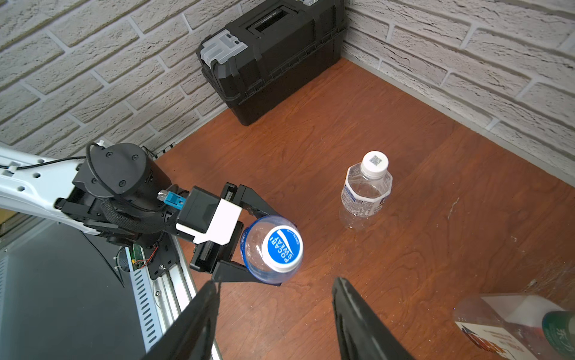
Prompt: Which way should I jog the tool to line it up with the squarish green-necked bottle at [498, 327], left or right?
Response: right

Prompt: Along the gripper's forward direction, how far do the fingertips have left to the squarish green-necked bottle at [498, 327] in centimeters? Number only.
Response: 8.1

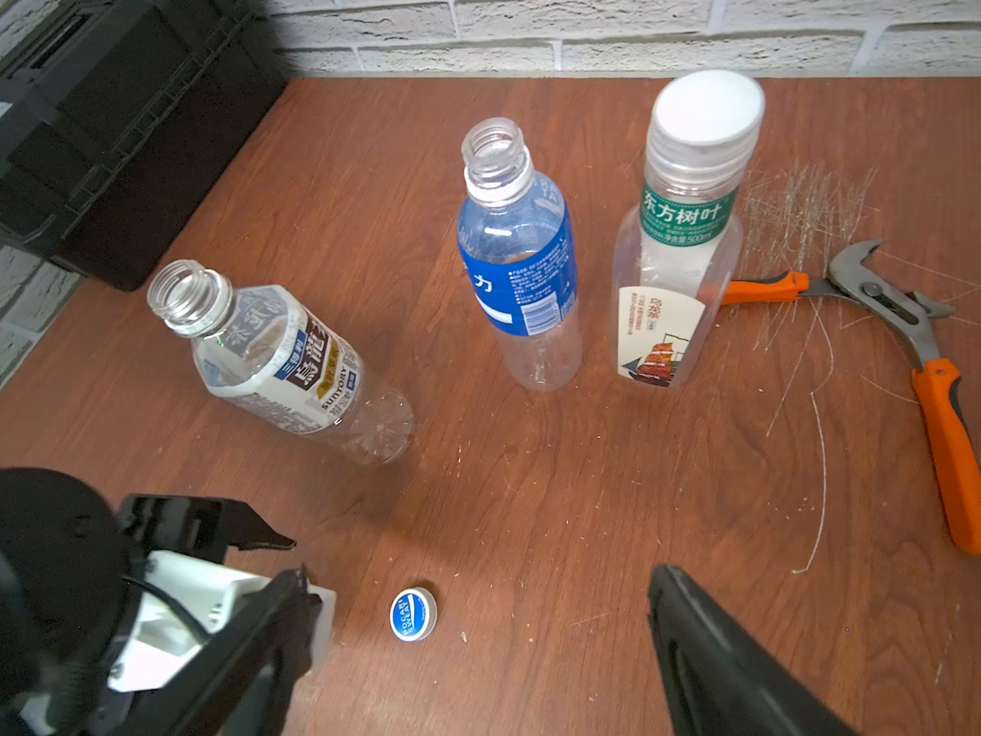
Prompt: Which way should I jog the tool to line it up with the wide white cap at [709, 109], left or right?
Response: right

Prompt: Along the gripper's forward direction, how far do the fingertips have left to the squarish bottle at [674, 268] in centimeters? Number only.
Response: 14.0

